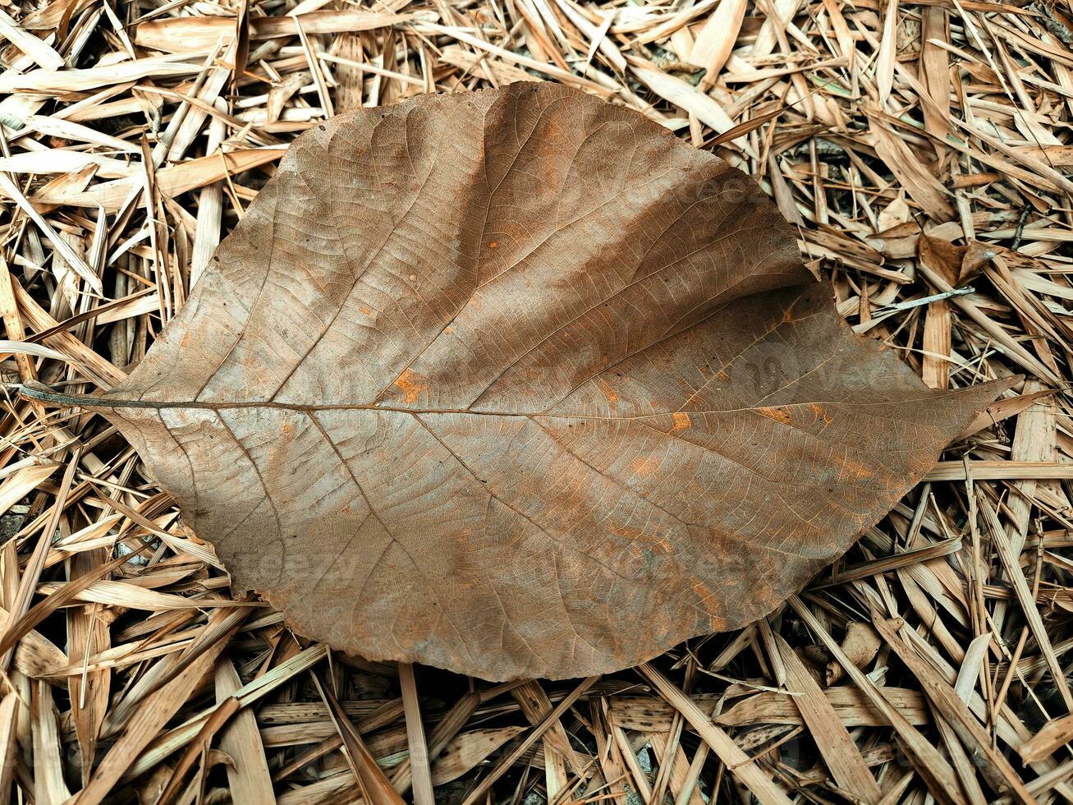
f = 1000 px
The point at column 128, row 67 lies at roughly 250 mm from the camera.
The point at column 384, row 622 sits 192 mm from the camera.
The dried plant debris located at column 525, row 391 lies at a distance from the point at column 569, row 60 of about 101 mm.
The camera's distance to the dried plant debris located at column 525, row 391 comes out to 213 mm.
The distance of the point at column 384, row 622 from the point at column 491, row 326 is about 65 mm.
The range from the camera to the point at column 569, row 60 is 262 mm.
